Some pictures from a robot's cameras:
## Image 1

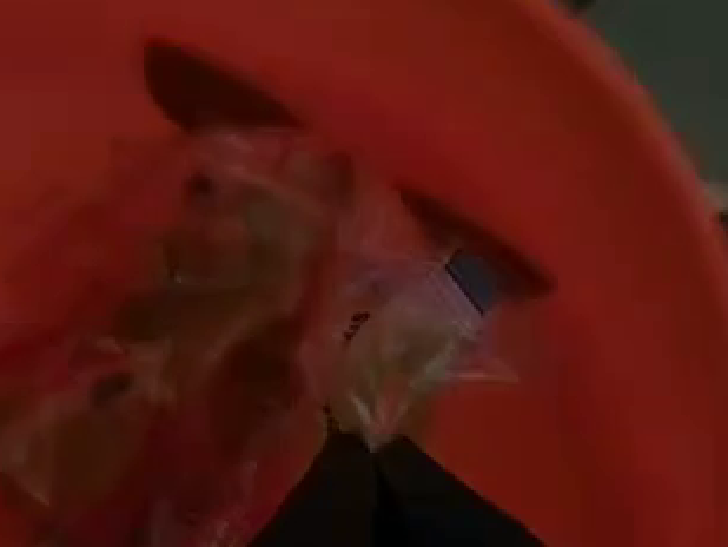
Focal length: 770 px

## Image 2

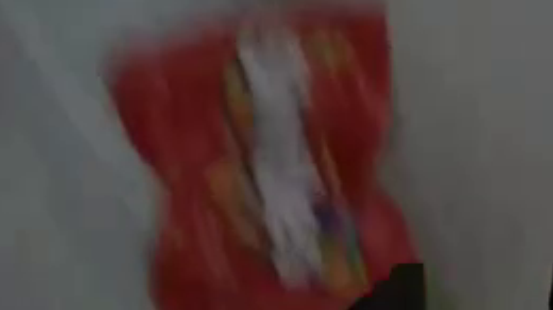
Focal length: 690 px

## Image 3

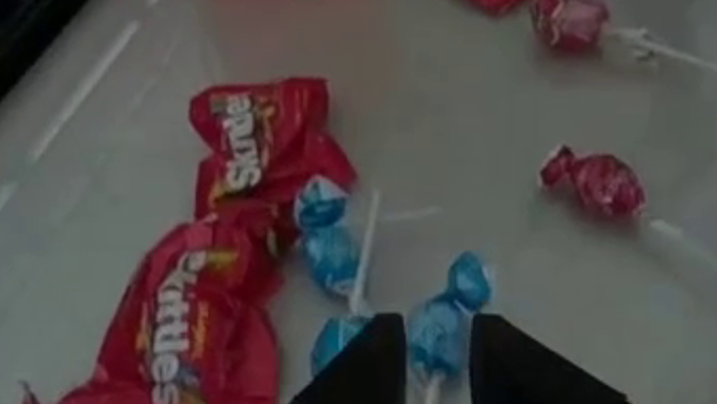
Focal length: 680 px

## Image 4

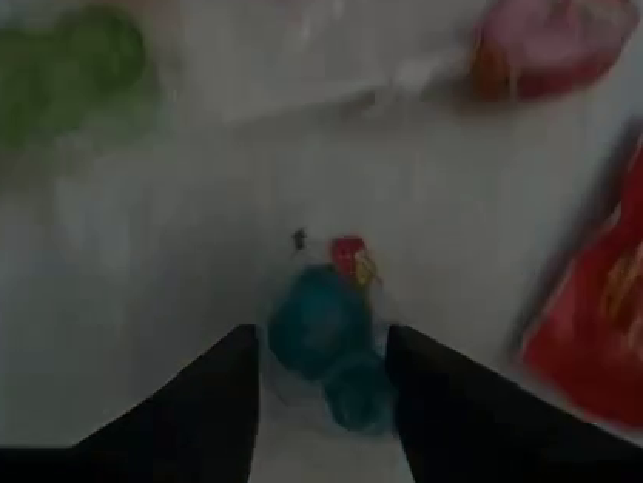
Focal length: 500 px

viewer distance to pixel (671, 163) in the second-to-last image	10 inches
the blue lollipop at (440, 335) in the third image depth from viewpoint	8 inches
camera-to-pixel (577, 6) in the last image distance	4 inches
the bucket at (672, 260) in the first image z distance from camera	5 inches
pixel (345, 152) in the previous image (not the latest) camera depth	11 inches
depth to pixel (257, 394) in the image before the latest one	8 inches
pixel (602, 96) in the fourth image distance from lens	5 inches
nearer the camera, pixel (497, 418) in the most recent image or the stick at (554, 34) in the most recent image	pixel (497, 418) in the most recent image
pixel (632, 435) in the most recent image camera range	5 inches
